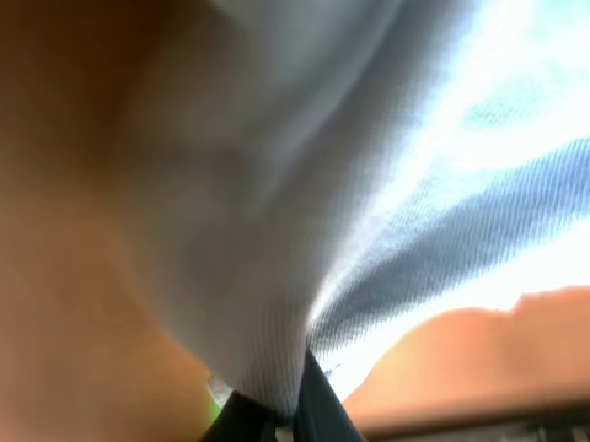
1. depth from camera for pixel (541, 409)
276 mm
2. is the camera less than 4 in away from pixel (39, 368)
No
